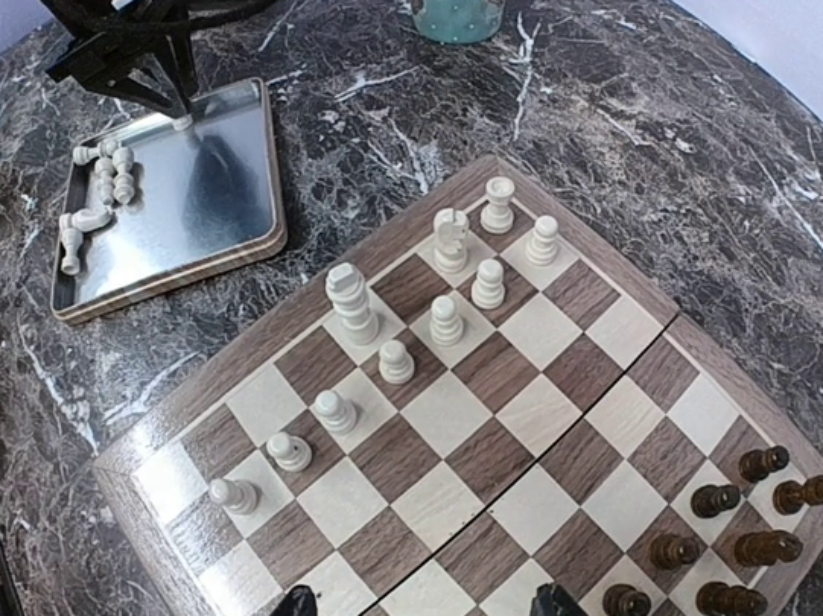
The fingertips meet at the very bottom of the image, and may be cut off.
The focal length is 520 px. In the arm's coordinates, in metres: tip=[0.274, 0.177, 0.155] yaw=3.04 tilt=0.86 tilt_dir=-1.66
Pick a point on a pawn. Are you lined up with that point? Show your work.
Pawn: at (487, 288)
Going straight down, the gripper lands at: (432, 584)
Error right in the picture ~ 0.027 m
Error up in the picture ~ 0.132 m
Picture right, in the arm's axes = (cos(yaw), sin(yaw)) = (cos(3.04), sin(3.04)) = (-0.995, 0.101)
Picture up, in the arm's axes = (-sin(yaw), cos(yaw)) = (-0.101, -0.995)
Move = error right * picture right + error up * picture up = 0.027 * (-0.995, 0.101) + 0.132 * (-0.101, -0.995) = (-0.040, -0.129) m
Target = tip + move = (0.274, 0.177) + (-0.040, -0.129) = (0.234, 0.048) m
Length of the move = sqrt((-0.040)**2 + (-0.129)**2) = 0.135 m
Lined up (within 0.02 m)? 0.135 >= 0.02, so no
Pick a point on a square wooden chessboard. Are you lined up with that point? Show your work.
Square wooden chessboard: at (548, 443)
Going straight down, the gripper lands at: (432, 584)
Error right in the picture ~ 0.052 m
Error up in the picture ~ 0.061 m
Picture right, in the arm's axes = (cos(yaw), sin(yaw)) = (cos(3.04), sin(3.04)) = (-0.995, 0.101)
Picture up, in the arm's axes = (-sin(yaw), cos(yaw)) = (-0.101, -0.995)
Move = error right * picture right + error up * picture up = 0.052 * (-0.995, 0.101) + 0.061 * (-0.101, -0.995) = (-0.058, -0.055) m
Target = tip + move = (0.274, 0.177) + (-0.058, -0.055) = (0.216, 0.122) m
Length of the move = sqrt((-0.058)**2 + (-0.055)**2) = 0.080 m
Lined up (within 0.02 m)? 0.080 >= 0.02, so no
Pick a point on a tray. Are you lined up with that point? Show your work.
Tray: at (203, 216)
Going straight down, the gripper lands at: (432, 584)
Error right in the picture ~ -0.149 m
Error up in the picture ~ 0.215 m
Picture right, in the arm's axes = (cos(yaw), sin(yaw)) = (cos(3.04), sin(3.04)) = (-0.995, 0.101)
Picture up, in the arm's axes = (-sin(yaw), cos(yaw)) = (-0.101, -0.995)
Move = error right * picture right + error up * picture up = -0.149 * (-0.995, 0.101) + 0.215 * (-0.101, -0.995) = (0.127, -0.229) m
Target = tip + move = (0.274, 0.177) + (0.127, -0.229) = (0.401, -0.052) m
Length of the move = sqrt(0.127**2 + (-0.229)**2) = 0.262 m
Lined up (within 0.02 m)? 0.262 >= 0.02, so no
